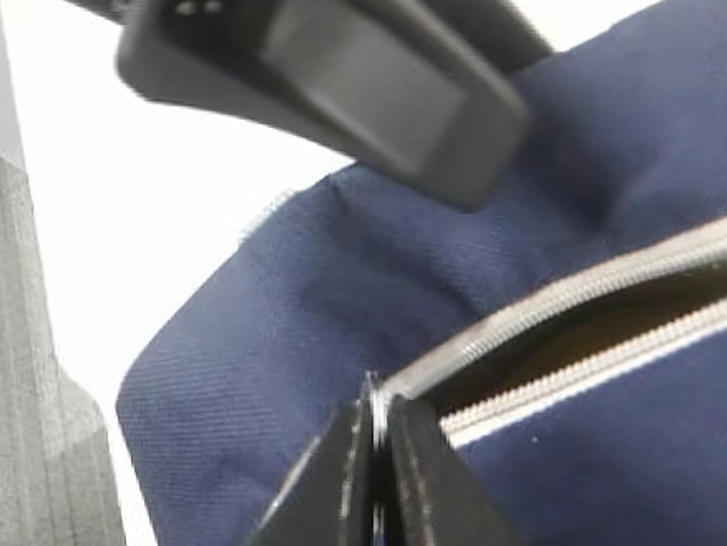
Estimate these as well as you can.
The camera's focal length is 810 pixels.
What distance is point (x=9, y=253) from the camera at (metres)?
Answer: 2.079 metres.
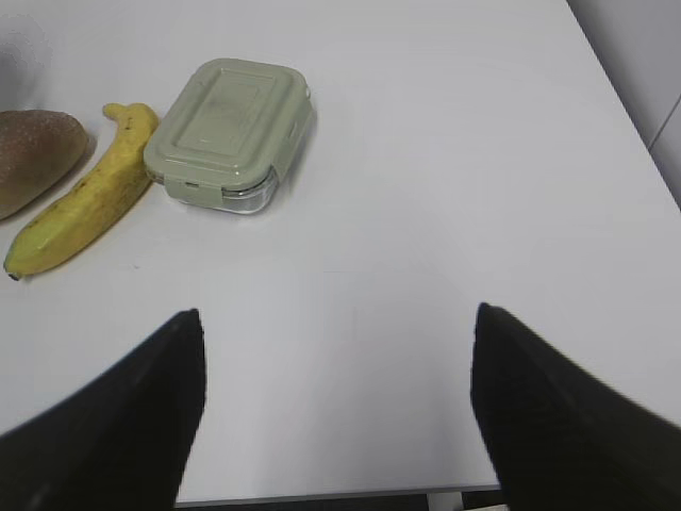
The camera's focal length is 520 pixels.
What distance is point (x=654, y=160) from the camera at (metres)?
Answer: 0.475 metres.
